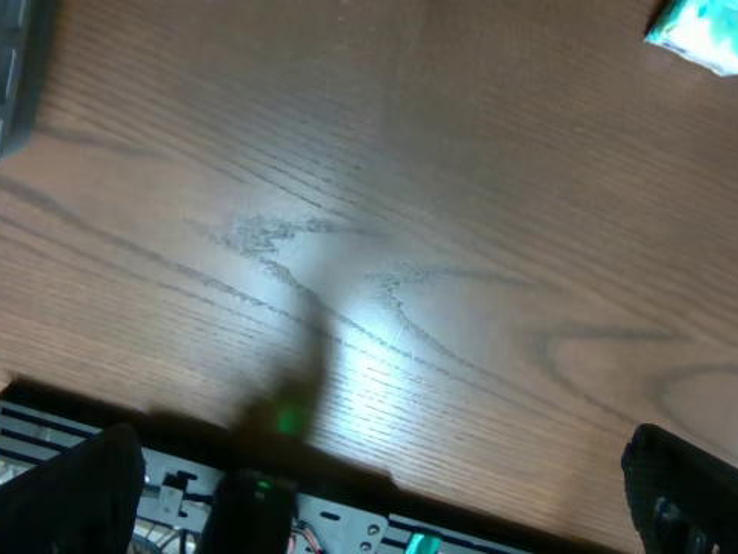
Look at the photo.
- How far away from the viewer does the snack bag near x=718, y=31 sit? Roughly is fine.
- 24 cm
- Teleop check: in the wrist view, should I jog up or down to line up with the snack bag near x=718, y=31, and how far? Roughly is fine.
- up by 7 cm
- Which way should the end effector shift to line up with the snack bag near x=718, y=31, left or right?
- right
